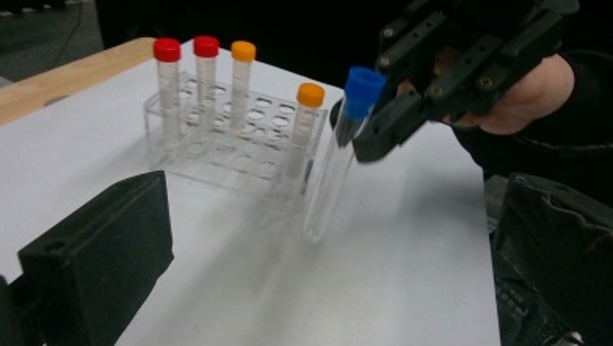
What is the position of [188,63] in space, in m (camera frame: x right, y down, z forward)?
(-0.182, -0.169, 0.520)

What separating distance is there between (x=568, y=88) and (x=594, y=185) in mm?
125

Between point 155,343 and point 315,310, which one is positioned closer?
point 155,343

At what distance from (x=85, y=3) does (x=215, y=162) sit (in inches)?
101.79

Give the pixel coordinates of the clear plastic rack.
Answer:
(228, 152)

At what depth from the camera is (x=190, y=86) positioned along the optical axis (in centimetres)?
33.3

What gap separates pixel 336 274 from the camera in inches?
11.14

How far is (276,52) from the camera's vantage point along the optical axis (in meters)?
1.087

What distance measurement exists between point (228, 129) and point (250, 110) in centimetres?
4.0

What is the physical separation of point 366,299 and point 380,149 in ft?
0.503

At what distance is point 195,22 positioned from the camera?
49.69 inches

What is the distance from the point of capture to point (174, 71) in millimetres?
273

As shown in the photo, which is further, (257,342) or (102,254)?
(257,342)

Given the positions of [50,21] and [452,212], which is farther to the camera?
[50,21]

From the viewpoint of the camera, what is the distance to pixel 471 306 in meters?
0.285

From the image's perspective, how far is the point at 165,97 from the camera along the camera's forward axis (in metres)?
0.288

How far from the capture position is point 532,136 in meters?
0.282

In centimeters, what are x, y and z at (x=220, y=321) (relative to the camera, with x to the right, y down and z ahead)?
(-6.0, 10.3, 23.5)
